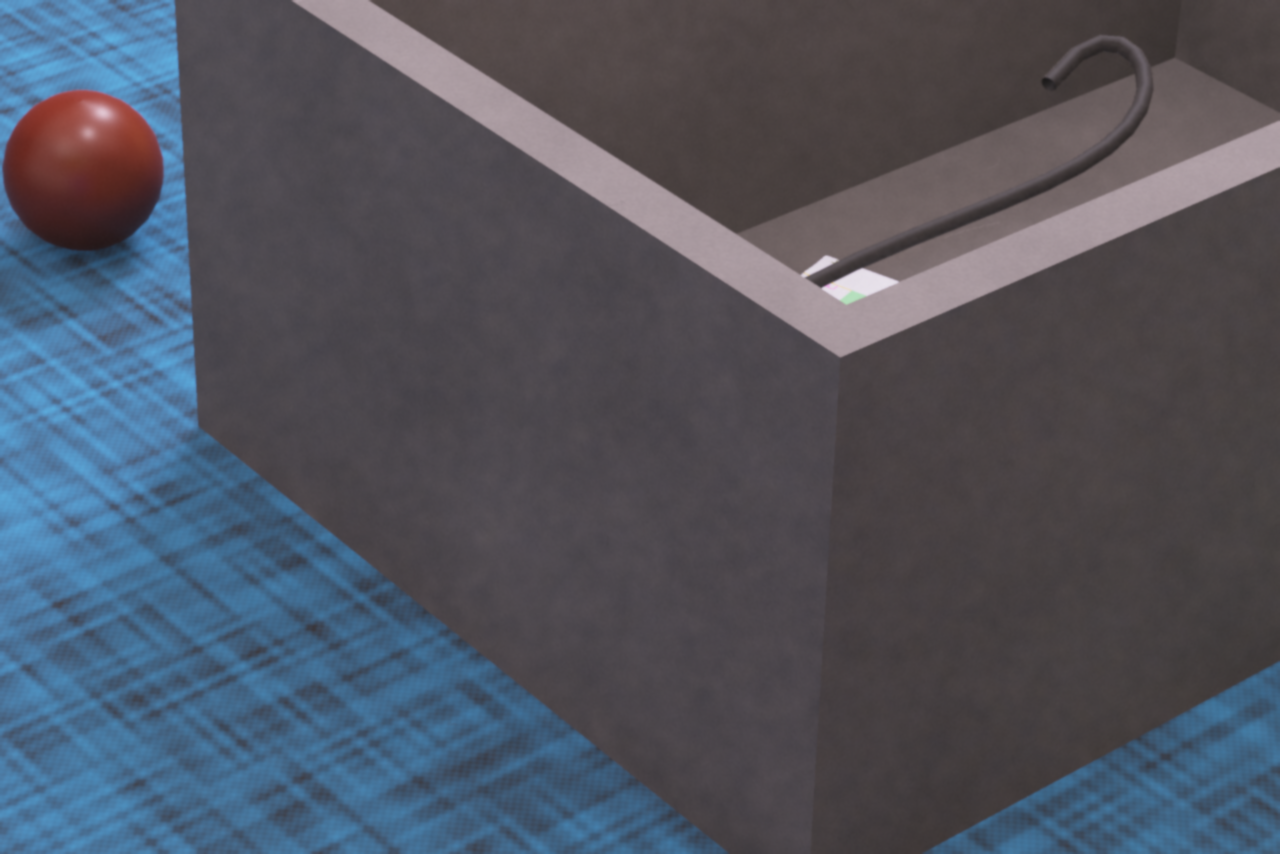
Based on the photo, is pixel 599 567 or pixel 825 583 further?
pixel 599 567

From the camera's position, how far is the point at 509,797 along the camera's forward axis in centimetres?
69.0

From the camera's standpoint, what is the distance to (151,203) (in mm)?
842

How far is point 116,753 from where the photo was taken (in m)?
0.698

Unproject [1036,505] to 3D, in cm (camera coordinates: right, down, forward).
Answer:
(7.0, 1.4, 65.2)

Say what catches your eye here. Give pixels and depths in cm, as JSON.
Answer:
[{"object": "ball", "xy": [83, 170], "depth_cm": 82.7}]

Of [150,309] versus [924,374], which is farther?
[150,309]

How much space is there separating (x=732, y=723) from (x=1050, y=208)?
248 mm

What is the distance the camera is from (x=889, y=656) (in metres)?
0.644

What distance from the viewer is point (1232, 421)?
26.77 inches

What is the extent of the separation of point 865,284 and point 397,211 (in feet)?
0.446

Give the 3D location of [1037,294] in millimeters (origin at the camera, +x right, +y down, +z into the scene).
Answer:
(68, -23, 624)

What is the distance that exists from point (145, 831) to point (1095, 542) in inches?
7.21

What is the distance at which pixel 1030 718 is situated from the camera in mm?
682

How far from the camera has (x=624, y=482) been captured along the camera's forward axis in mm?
663

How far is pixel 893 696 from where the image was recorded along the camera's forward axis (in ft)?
2.133

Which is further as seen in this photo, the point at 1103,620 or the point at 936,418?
the point at 1103,620

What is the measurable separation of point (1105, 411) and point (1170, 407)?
0.018m
